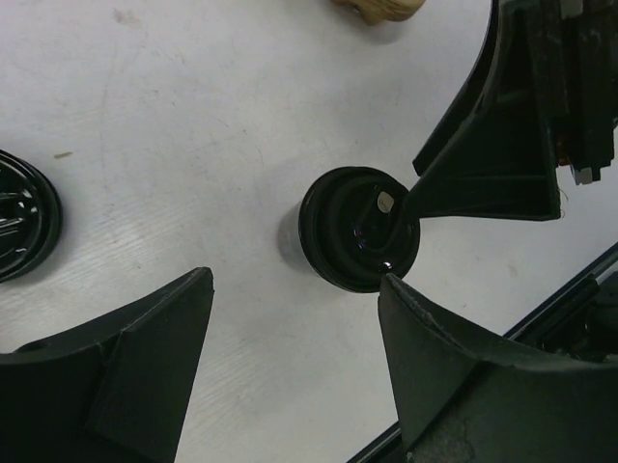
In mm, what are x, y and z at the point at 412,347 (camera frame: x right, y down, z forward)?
(28, 30, 100)

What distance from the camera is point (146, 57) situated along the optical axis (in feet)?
1.043

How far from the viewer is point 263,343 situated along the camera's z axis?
331mm

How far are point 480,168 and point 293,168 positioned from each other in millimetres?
196

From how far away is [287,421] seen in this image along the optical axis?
33.2cm

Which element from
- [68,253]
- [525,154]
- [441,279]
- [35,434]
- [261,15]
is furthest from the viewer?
[441,279]

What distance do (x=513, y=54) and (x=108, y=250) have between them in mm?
290

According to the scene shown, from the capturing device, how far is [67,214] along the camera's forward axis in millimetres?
285

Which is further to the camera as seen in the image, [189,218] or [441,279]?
[441,279]

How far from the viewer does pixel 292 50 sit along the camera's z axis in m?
0.370

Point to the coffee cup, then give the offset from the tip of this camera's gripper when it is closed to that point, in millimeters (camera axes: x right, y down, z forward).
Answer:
[333, 232], offset (22, -19, 95)

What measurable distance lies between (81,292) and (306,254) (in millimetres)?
175

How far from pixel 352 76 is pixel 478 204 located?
244 mm

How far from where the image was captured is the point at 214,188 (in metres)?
0.329

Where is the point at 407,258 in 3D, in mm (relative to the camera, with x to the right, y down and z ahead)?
(71, 16, 269)

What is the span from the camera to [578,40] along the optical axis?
0.149 metres

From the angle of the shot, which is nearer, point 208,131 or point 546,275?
point 208,131

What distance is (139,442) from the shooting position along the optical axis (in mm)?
88
